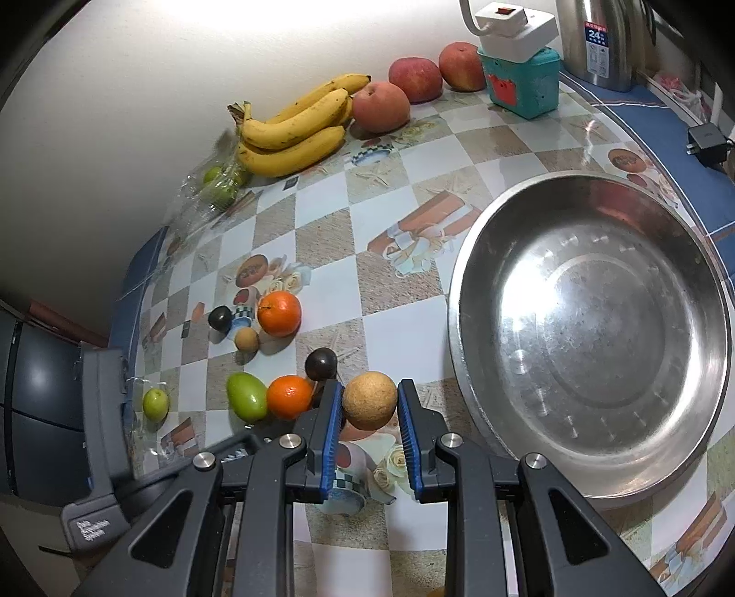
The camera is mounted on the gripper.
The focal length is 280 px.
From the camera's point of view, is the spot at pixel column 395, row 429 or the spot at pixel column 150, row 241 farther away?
spot at pixel column 150, row 241
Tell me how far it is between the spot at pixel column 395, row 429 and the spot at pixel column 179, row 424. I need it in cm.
27.8
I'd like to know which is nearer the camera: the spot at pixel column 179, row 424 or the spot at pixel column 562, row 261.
spot at pixel column 562, row 261
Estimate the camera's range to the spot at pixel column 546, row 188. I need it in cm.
16.6
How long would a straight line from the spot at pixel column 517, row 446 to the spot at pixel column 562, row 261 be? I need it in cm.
13.7
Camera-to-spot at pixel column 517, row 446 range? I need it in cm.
12.9
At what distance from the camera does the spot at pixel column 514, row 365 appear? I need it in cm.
16.5
